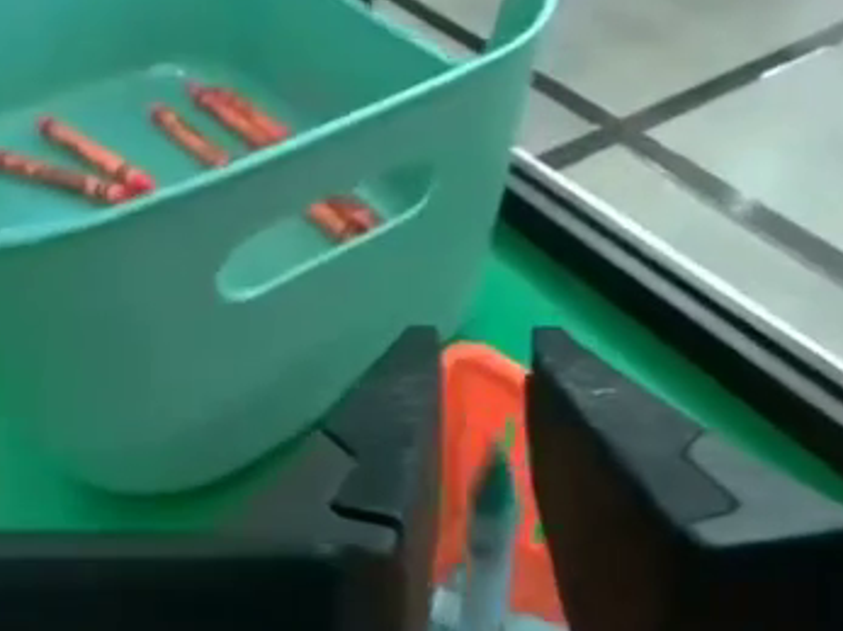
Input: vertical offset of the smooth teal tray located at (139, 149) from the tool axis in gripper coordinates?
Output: 3.4 cm down.
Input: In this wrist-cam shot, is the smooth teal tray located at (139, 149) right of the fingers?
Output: No.
